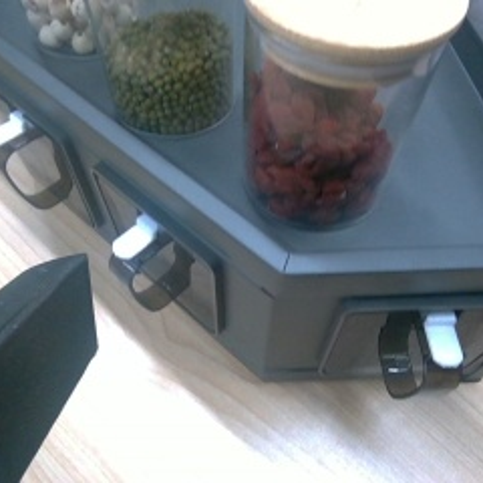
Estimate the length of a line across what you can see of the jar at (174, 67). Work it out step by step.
Physical span ≈ 5.2 cm
Edges: (107, 67), (232, 67)
Span in pixels = 232 − 107 = 125 px
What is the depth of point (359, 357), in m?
0.21
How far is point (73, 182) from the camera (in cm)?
24.8
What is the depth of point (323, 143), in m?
0.14
